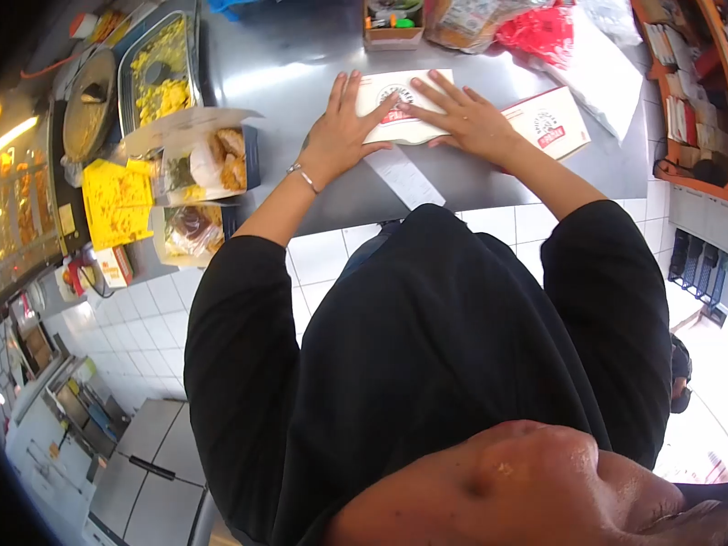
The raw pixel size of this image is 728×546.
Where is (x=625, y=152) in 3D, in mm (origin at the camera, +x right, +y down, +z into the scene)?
(602, -290, 389)

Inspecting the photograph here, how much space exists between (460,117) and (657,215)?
210.6 cm

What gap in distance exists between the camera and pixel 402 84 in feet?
1.102

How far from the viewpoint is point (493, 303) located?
0.649ft

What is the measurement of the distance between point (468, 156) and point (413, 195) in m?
0.124

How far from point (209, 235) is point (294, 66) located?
0.566 meters

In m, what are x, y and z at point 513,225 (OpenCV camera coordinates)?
(0.796, -0.257, 1.330)

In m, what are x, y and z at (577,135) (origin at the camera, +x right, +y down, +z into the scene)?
(0.362, -0.243, 0.332)

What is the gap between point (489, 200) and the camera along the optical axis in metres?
0.460

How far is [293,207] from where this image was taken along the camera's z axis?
34.0cm

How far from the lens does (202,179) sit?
0.427 metres

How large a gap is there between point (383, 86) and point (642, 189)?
26.66 inches

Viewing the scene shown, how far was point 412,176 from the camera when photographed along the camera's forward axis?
1.455 feet

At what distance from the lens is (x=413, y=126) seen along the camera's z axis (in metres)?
0.359

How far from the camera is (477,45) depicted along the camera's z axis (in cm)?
31.9

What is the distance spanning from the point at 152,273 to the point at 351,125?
62.3 centimetres

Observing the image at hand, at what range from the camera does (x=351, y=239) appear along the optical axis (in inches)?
51.99
